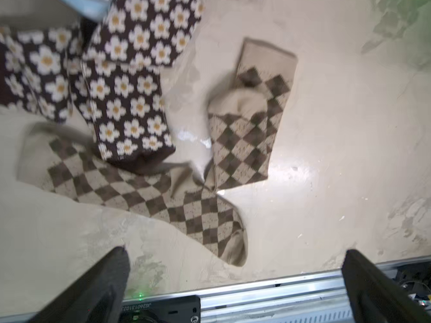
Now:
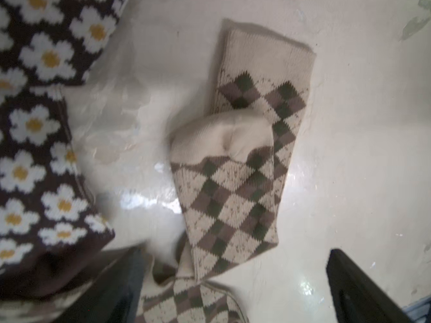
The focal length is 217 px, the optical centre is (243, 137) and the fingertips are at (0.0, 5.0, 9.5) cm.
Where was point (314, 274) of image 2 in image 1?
[294, 211]
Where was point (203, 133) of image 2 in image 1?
[227, 97]
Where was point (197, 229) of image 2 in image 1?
[219, 155]
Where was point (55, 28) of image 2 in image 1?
[165, 40]
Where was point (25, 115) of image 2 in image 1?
[143, 79]
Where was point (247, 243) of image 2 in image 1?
[247, 171]
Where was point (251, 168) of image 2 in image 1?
[253, 124]
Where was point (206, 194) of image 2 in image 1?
[226, 135]
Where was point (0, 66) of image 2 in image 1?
[143, 55]
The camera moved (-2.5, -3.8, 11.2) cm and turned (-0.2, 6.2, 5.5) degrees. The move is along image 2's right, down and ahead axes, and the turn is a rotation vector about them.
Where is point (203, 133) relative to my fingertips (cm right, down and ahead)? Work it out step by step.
Same point in image 1: (227, 97)
Lens distortion: small, but non-square pixels can throw off triangulation
Depth: about 14.6 cm
Right of the camera = (x - centre x) * depth / focal length = (203 - 243) * 14.6 / 217 = -2.7 cm
Down from the camera = (y - centre y) * depth / focal length = (133 - 137) * 14.6 / 217 = -0.3 cm
Offset = (right, down, depth) - fingertips = (-2.7, -0.3, 14.6) - (0.0, 5.0, 9.5) = (-2.7, -5.3, 5.1) cm
Would closing now pinch that exact spot? no
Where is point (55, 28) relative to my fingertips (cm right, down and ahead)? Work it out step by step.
Same point in image 1: (165, 40)
Lens distortion: small
Corrected for the turn = (165, 40) rotated by (0.2, -6.2, -5.5) degrees = (128, 44)
Parallax in x = 128 - 55 = 73 px
Pixels from centre = 128 - 243 = -115 px
Depth = (focal length * move right - pixels from centre * move ahead) / parallax = (217 * (-2.5) - (-115) * 11.2) / 73 = (-542.5 - (-1288)) / 73 = 745.5 / 73 = 10.2 cm
Right of the camera: about -8.9 cm
Down from the camera: about -4.8 cm
Offset = (right, down, depth) - fingertips = (-8.9, -4.8, 10.2) - (0.0, 5.0, 9.5) = (-8.9, -9.8, 0.7) cm
Would closing now pinch that exact spot? no
